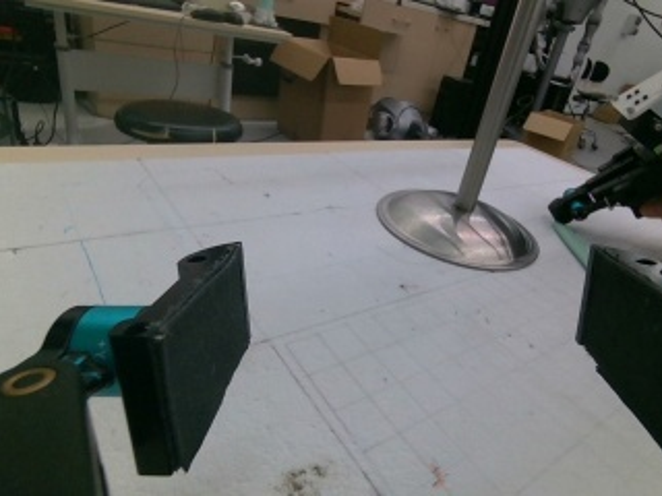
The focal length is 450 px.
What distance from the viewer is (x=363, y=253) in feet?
1.096

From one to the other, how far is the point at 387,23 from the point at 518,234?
275.0 cm

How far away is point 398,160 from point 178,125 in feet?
2.525

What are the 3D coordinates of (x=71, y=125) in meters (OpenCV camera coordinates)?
(-0.953, -0.455, 1.737)

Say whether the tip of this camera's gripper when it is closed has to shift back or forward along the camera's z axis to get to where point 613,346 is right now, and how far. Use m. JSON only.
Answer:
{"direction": "back", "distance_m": 0.026}

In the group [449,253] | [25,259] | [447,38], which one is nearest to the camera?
[25,259]

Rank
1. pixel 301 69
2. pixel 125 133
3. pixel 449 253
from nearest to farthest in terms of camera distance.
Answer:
pixel 449 253 → pixel 125 133 → pixel 301 69

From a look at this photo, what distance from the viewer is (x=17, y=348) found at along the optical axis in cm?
21.3

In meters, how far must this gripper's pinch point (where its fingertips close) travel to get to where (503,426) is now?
0.141

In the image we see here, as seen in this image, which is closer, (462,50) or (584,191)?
(584,191)

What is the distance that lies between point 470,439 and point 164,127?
1.087 m

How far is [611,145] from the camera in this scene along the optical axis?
375.8 centimetres

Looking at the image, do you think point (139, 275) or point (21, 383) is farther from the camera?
point (139, 275)

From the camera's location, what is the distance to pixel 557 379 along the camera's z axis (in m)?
0.244

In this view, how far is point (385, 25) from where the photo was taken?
2.754 meters

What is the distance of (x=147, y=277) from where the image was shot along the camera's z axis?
270 mm

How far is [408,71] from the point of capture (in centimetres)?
306.2

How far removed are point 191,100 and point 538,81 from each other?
8.767 ft

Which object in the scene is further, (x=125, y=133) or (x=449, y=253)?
(x=125, y=133)

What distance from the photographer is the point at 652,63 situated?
3.753m

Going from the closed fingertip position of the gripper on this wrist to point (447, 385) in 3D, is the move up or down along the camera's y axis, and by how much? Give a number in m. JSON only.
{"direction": "down", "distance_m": 0.064}

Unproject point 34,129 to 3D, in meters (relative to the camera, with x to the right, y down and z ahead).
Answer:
(-1.207, -0.487, 1.937)

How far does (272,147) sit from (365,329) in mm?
303

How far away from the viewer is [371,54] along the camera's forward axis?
2.391 metres

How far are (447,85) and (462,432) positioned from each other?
10.838ft

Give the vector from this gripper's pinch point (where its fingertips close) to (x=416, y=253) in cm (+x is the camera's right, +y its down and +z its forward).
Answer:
(4.8, -0.3, 23.4)

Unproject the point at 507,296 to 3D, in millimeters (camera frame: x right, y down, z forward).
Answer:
(127, 35, 312)
